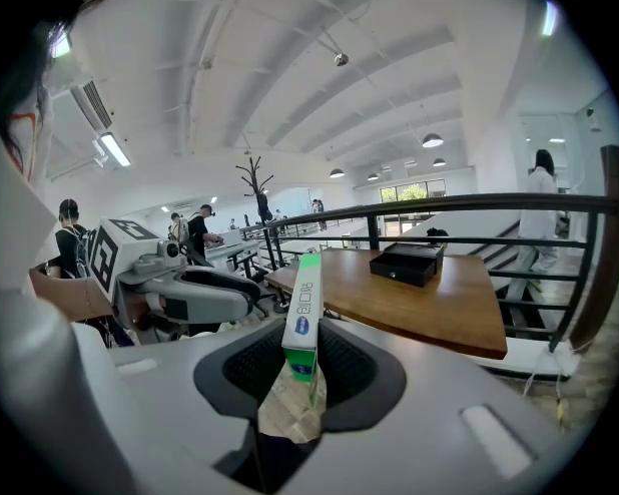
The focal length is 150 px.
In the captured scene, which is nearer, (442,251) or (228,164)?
(442,251)

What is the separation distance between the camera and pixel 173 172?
311.2 cm

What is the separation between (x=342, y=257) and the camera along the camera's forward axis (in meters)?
0.967

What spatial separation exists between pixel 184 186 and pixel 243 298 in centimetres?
513.7

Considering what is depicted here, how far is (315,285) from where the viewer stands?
0.121 meters

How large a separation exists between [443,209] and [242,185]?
5056 millimetres

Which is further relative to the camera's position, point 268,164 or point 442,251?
point 268,164

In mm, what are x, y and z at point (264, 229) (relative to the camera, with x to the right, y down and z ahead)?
(-486, -192, 1609)

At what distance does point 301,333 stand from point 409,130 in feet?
20.267

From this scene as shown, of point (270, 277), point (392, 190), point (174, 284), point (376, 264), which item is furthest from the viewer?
point (392, 190)

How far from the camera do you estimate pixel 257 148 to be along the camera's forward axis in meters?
4.304

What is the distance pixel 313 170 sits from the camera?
5.550m

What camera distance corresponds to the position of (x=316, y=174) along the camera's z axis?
564.8 cm

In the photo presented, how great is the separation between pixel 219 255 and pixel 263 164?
3.877 metres

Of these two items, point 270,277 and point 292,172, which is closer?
point 270,277

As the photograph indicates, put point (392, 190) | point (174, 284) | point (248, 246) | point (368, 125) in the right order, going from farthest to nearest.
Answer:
1. point (392, 190)
2. point (368, 125)
3. point (248, 246)
4. point (174, 284)

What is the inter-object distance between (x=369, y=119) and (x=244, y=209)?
4.841m

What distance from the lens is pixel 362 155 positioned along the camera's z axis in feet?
18.475

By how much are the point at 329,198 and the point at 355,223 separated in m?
1.497

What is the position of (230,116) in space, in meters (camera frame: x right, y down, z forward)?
(-1.790, -3.016, 2.603)

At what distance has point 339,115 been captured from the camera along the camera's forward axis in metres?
3.439

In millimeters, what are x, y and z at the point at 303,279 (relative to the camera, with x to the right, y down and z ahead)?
(-5, 27, 127)

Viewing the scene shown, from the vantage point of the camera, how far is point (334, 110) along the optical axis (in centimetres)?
322.1
